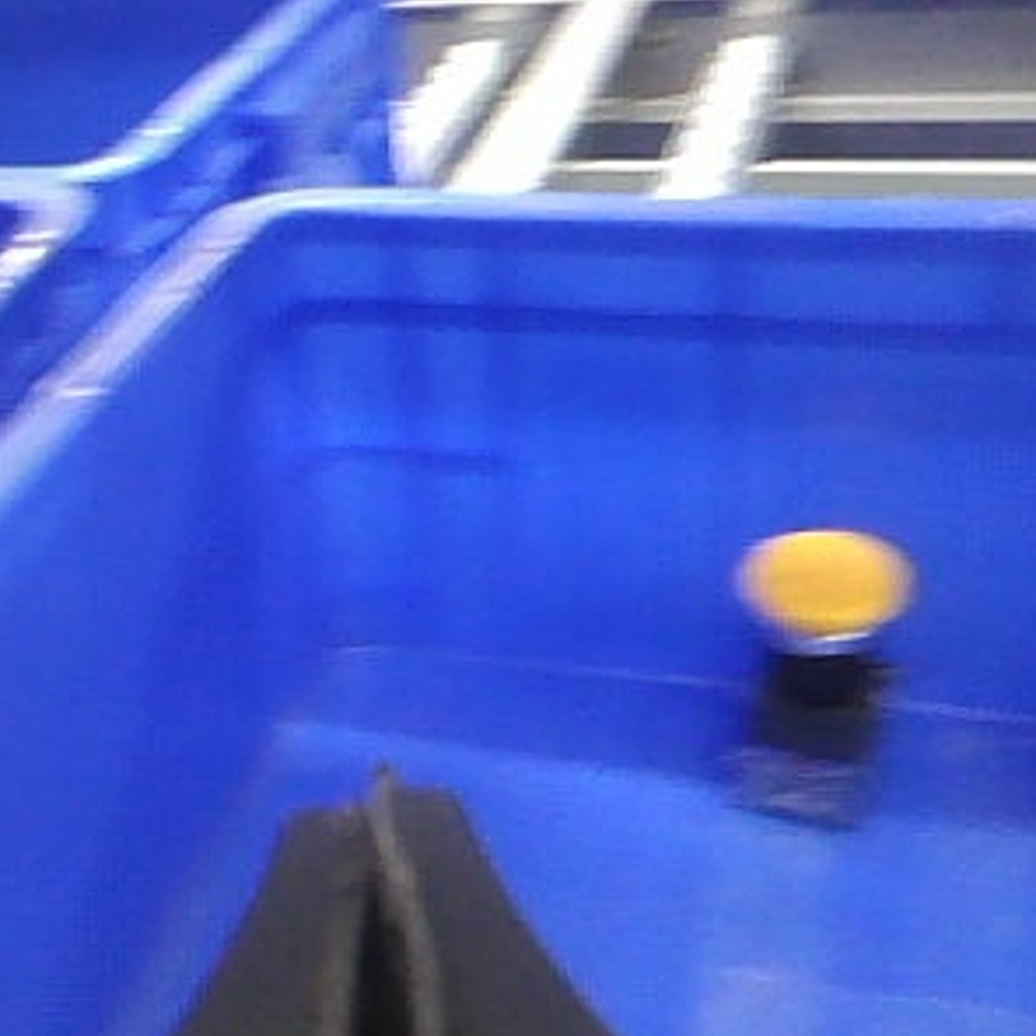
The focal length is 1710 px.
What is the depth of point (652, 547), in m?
0.487
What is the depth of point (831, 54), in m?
0.917
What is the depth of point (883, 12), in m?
0.902
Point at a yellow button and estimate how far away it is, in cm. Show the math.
Location: (820, 586)
Endpoints: (740, 584), (911, 584)
Span in pixels = 911 - 740 = 171 px
True span ≈ 4.1 cm
Distance from the camera = focal length · true span / span in pixels = 1710 · 4.1 / 171 = 41.0 cm
